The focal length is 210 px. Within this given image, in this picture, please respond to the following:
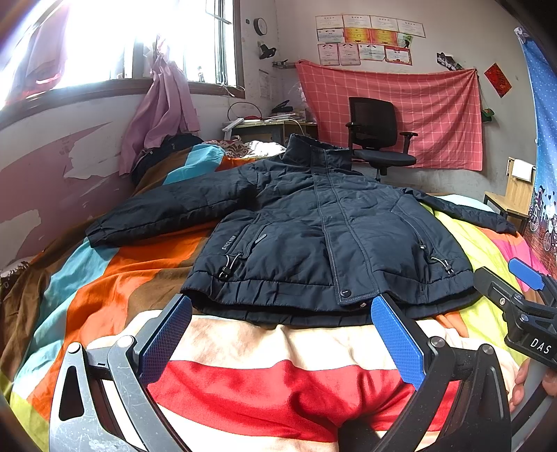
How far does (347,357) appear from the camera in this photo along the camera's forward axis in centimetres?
20.8

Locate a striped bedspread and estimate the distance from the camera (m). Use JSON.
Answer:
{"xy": [261, 351], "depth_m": 0.220}

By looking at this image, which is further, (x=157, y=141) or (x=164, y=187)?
(x=157, y=141)

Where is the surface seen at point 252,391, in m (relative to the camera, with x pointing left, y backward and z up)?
(0.025, -0.155, -0.144)

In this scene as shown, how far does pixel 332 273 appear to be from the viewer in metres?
0.305

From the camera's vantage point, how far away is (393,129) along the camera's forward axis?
1565 mm

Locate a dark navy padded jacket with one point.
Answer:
(313,229)

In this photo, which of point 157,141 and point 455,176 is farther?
point 455,176

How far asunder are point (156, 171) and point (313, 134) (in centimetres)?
146.9

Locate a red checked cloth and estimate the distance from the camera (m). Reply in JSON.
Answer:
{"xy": [418, 111], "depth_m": 1.477}

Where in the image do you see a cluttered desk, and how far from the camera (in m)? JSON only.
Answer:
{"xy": [268, 125], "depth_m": 1.058}

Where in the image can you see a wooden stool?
(512, 198)

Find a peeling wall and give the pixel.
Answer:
(45, 174)

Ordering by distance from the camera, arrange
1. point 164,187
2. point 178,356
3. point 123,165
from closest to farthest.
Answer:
point 178,356 < point 164,187 < point 123,165

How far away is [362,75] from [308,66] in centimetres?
53.1

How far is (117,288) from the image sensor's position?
262 mm

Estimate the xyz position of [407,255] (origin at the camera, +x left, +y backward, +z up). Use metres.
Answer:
(-0.204, -0.297, -0.035)

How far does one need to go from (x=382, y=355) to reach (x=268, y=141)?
1.128 m

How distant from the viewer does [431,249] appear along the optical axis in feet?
1.121

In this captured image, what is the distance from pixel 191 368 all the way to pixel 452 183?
2.503 meters

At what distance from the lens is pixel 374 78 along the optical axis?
1.482m

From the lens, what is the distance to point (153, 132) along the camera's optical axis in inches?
26.69

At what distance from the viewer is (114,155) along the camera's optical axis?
58.4 centimetres
